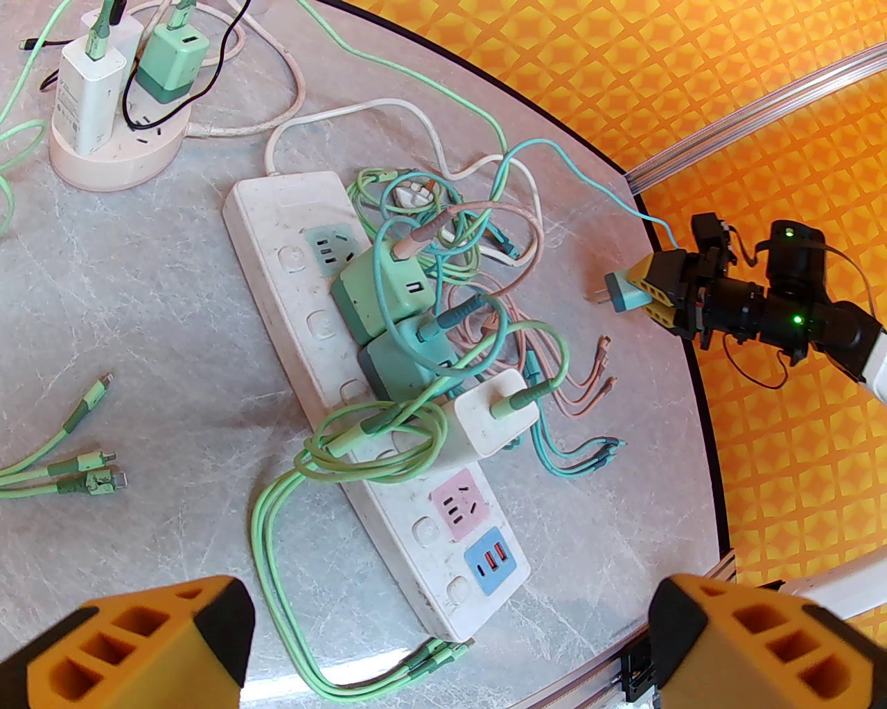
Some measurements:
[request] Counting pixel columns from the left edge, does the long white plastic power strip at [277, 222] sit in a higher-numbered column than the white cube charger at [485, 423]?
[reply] no
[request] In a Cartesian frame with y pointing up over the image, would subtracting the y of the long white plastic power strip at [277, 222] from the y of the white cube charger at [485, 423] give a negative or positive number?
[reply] negative
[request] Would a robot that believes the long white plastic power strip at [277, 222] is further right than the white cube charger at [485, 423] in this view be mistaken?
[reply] yes
